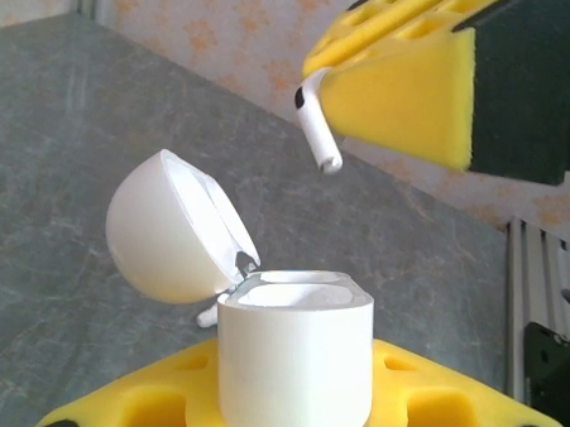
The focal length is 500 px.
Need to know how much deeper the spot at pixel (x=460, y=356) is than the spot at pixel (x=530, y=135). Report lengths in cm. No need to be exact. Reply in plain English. 34 cm, approximately.
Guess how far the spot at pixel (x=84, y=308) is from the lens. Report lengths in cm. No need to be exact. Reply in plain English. Close to 37 cm.
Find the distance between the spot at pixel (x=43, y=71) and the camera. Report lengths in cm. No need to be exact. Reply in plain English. About 59 cm from the camera.
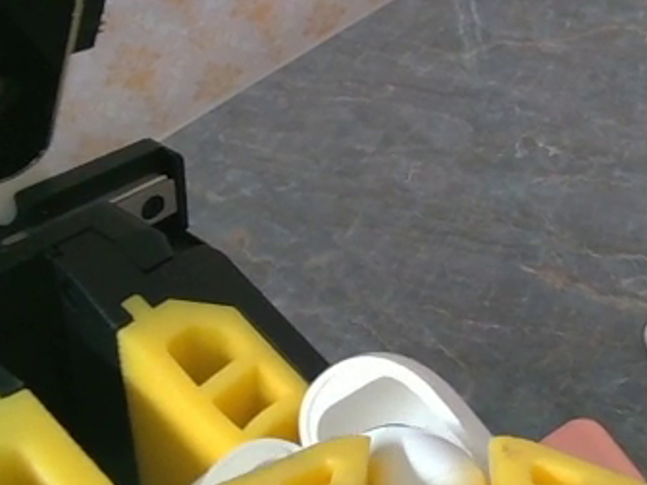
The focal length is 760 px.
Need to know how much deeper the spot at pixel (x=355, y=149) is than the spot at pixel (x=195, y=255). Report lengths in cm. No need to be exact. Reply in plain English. 48 cm, approximately.
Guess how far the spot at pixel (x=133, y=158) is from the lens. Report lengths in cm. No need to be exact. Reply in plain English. Close to 17 cm.
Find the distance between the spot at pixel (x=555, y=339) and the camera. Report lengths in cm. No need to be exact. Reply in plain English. About 44 cm from the camera.
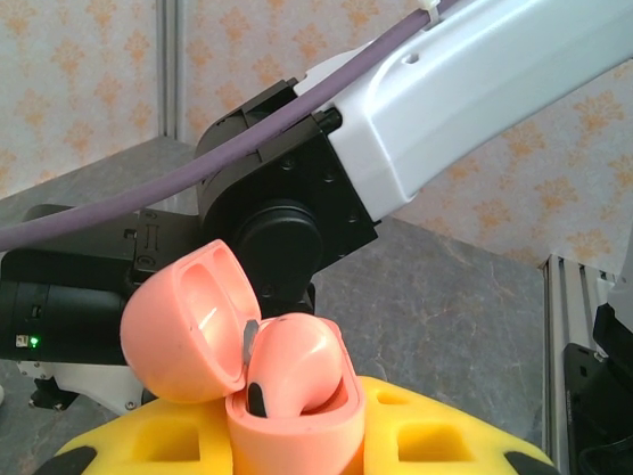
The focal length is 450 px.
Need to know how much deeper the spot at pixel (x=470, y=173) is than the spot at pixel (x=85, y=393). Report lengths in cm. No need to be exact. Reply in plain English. 45 cm, approximately.
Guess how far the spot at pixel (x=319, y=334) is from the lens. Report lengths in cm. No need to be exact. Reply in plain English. Close to 7 cm.
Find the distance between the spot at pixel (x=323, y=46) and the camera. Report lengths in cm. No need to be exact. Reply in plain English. About 71 cm from the camera.
